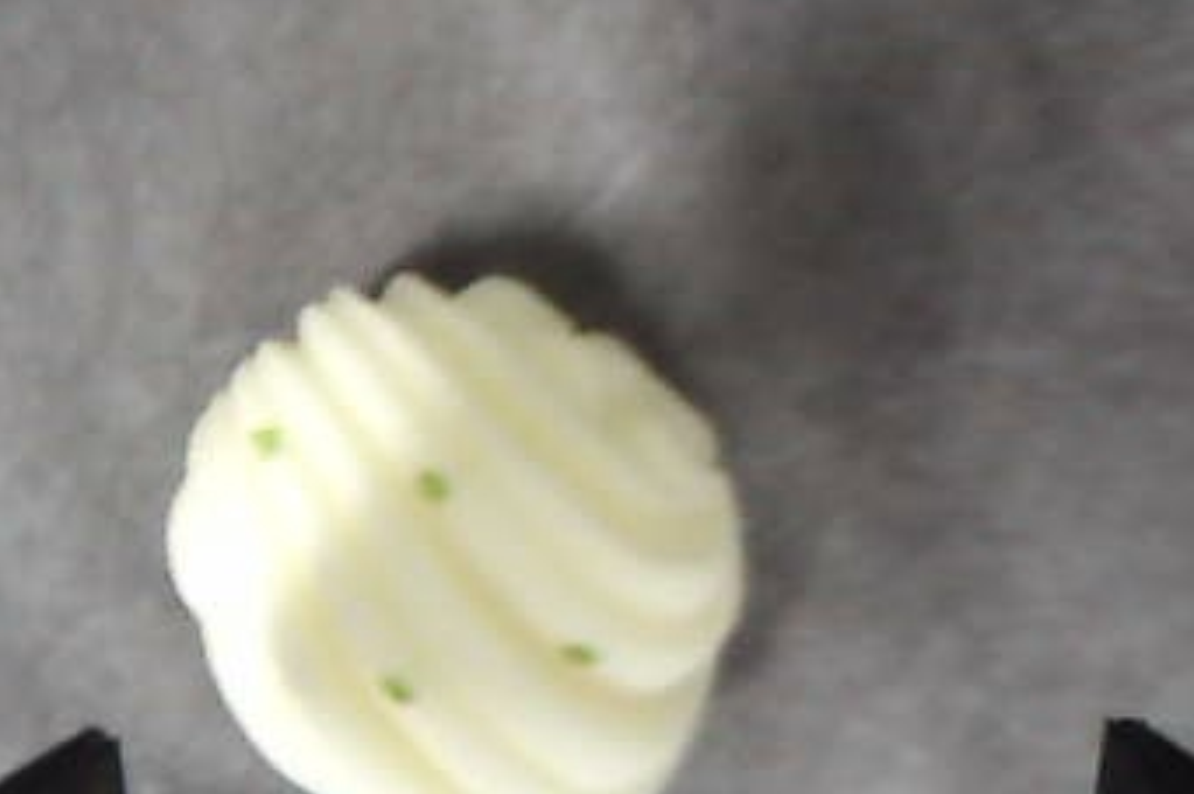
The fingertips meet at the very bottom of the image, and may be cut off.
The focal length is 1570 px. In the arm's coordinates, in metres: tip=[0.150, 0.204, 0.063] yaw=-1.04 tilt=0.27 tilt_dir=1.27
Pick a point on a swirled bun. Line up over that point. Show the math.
Swirled bun: at (463, 575)
Going straight down, the gripper lands at: (652, 709)
Offset right in the picture ≈ -0.016 m
Offset up in the picture ≈ 0.012 m
Picture right, in the arm's axes = (cos(yaw), sin(yaw)) = (cos(-1.04), sin(-1.04)) = (0.506, -0.862)
Picture up, in the arm's axes = (-sin(yaw), cos(yaw)) = (0.862, 0.506)
Move = offset right × picture right + offset up × picture up = -0.016 × (0.506, -0.862) + 0.012 × (0.862, 0.506) = (0.002, 0.020) m
New position = tip + move = (0.150, 0.204) + (0.002, 0.020) = (0.152, 0.224) m
Length of the move = √(0.002² + 0.020²) = 0.02010 m
Already lined up (within 0.02 m)? 0.02010 ≥ 0.02, so no
